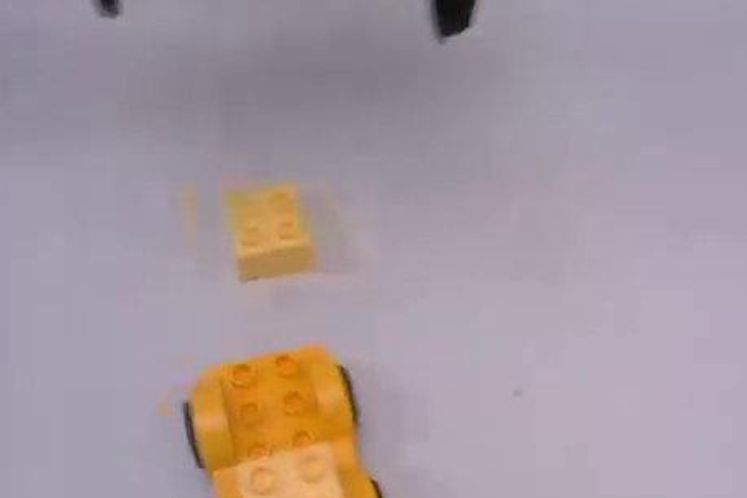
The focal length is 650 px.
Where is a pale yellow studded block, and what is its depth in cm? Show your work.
Location: (272, 238)
Opposite edges: (262, 187), (277, 274)
Size in pixels = √((277 - 262)² + (274 - 187)²) = 88 px
Real size ≈ 4.0 cm
Depth = focal length × real size / size in pixels = 650 × 4.0 / 88 = 29.5 cm
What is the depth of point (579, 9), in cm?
41.2
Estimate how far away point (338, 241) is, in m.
0.303
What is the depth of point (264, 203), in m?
0.283
